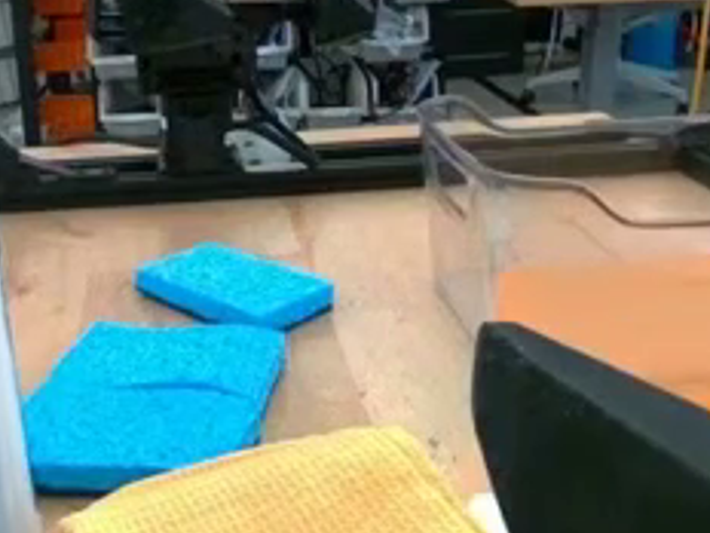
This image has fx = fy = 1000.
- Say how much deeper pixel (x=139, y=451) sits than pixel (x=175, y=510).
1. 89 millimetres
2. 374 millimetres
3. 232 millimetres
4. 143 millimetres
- 1.
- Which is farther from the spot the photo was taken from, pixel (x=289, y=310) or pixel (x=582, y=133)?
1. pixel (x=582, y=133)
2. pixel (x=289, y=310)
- 1.
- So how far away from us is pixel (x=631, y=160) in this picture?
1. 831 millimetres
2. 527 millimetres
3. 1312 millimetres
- 1.
